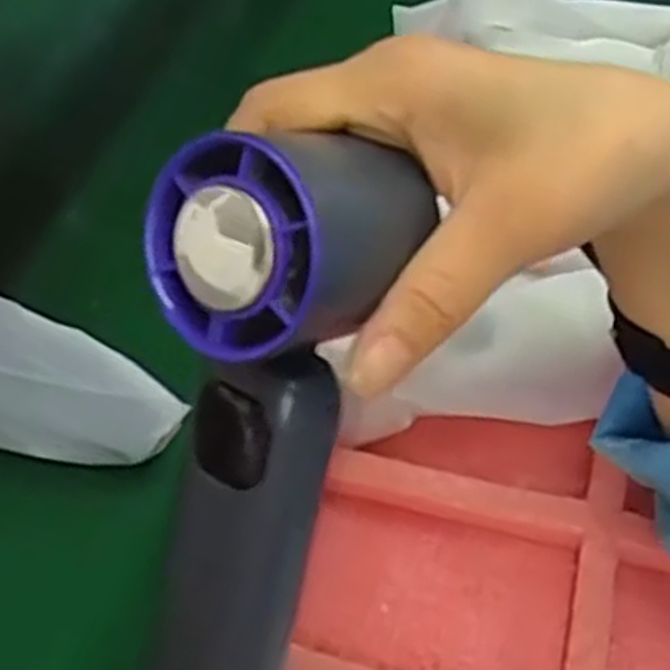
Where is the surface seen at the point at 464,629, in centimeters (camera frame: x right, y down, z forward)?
(5.3, 11.7, 41.2)

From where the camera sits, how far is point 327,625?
418 millimetres

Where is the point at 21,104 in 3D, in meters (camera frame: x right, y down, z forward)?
(-0.249, -0.184, 0.791)

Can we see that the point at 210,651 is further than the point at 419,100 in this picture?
Yes

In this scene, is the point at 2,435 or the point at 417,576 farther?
the point at 2,435

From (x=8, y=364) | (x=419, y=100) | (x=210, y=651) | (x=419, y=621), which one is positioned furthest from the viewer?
(x=8, y=364)

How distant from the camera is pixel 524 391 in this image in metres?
0.44

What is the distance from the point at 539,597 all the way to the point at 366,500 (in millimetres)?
84

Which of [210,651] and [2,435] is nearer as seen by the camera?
[210,651]

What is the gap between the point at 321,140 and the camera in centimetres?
24.3

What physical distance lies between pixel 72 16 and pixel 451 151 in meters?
0.59

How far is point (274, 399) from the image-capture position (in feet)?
0.83

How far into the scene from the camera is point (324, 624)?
16.49 inches

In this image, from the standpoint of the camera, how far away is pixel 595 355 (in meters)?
0.43

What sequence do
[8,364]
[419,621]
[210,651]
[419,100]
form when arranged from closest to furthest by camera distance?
[419,100] < [210,651] < [419,621] < [8,364]

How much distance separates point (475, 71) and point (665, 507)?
0.22 m

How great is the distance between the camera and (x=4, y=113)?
2.592 feet

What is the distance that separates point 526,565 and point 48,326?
0.24 m

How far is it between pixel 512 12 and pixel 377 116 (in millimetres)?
360

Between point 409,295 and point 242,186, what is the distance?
47mm

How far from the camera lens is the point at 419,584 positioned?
42.3 centimetres

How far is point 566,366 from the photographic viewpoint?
43.9cm

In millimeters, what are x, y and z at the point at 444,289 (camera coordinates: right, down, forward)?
(26, -11, 235)
